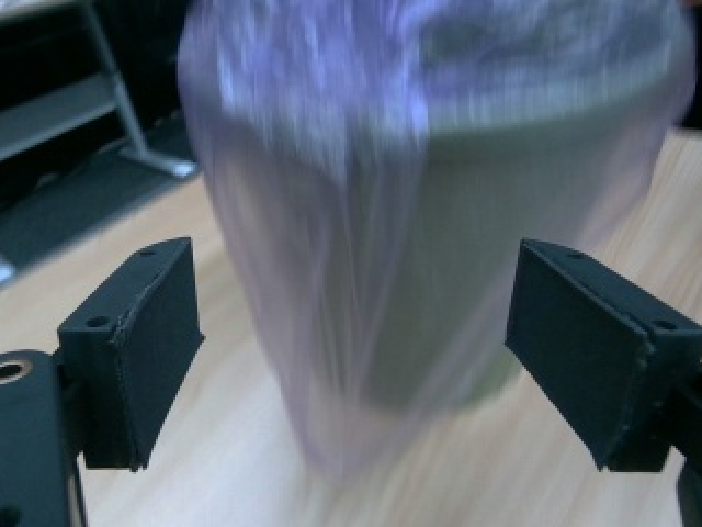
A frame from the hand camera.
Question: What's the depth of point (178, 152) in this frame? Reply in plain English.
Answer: About 200.7 centimeters from the camera.

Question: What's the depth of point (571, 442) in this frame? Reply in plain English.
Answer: About 27.3 centimeters from the camera.

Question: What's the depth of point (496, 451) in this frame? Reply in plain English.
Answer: About 27.1 centimeters from the camera.

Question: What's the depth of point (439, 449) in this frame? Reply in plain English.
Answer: About 27.4 centimeters from the camera.

